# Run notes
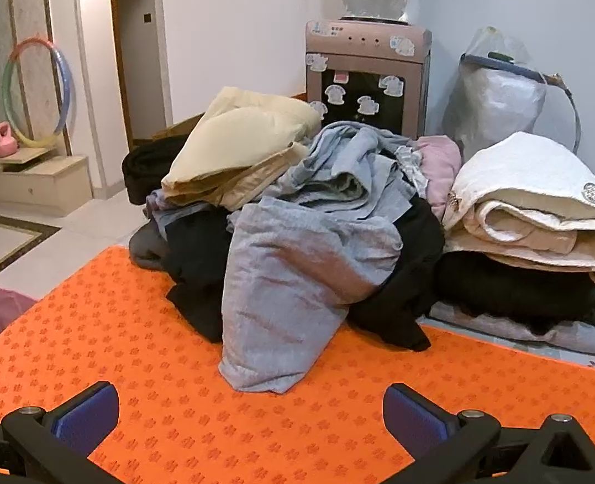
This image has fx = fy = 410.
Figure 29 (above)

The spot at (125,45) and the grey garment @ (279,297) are three thousand seven hundred forty-seven millimetres apart.
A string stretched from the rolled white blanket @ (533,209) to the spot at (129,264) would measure five hundred twenty-nine millimetres.
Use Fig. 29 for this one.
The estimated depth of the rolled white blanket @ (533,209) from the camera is three hundred seventy-five millimetres.
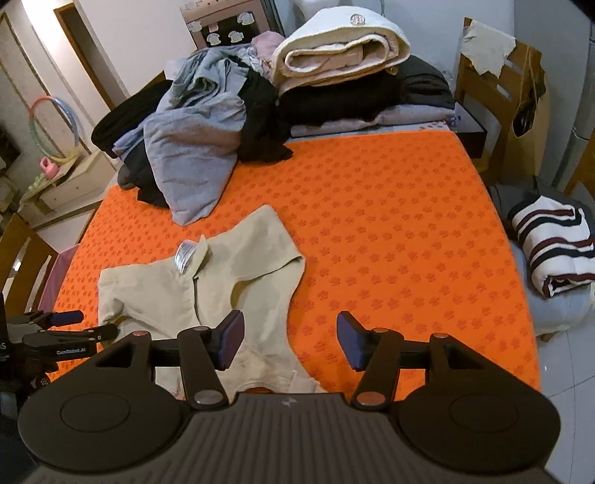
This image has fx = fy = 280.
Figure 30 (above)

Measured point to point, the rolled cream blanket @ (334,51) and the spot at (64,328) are six hundred forty-eight millimetres apart.
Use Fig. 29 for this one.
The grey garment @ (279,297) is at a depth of three hundred seventy-nine millimetres.
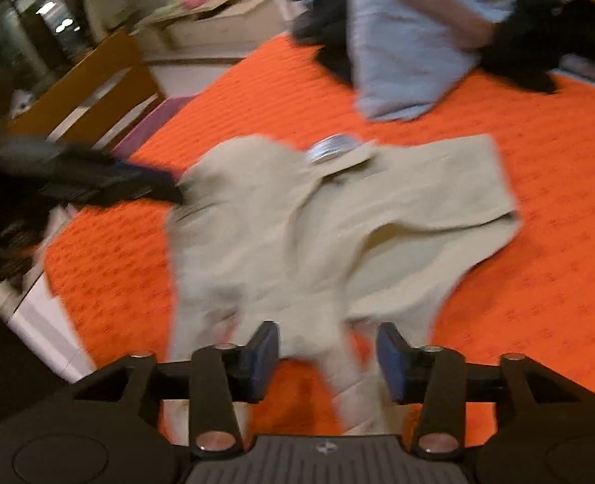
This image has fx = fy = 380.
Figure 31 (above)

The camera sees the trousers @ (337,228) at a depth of two hundred sixty millimetres.
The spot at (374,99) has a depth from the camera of three hundred sixty-four millimetres.
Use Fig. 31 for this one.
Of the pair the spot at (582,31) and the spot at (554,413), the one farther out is the spot at (582,31).
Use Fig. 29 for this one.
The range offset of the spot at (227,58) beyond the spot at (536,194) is seven hundred ninety-four millimetres.
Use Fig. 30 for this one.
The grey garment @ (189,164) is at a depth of three hundred eighty-nine millimetres.
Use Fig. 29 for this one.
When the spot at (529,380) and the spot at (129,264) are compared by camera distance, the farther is the spot at (129,264).
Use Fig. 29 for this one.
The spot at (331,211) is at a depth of four hundred forty-four millimetres.
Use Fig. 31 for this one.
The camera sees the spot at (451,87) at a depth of three hundred fifty-seven millimetres.
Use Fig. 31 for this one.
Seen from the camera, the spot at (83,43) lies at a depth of three thousand seven hundred forty-six millimetres.
